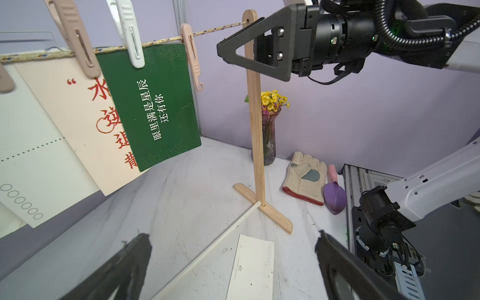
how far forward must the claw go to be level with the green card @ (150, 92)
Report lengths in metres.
Around 0.151 metres to go.

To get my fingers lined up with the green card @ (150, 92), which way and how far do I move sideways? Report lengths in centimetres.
10.5 centimetres to the left or so.

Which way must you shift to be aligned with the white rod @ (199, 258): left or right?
Should be left.

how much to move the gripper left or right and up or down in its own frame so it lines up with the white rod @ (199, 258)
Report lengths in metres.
Move 0.090 metres to the left and 0.322 metres down.

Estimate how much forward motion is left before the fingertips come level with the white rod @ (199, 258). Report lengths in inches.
The white rod @ (199, 258): 7.4 inches.

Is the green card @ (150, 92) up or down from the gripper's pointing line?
Move the gripper up.

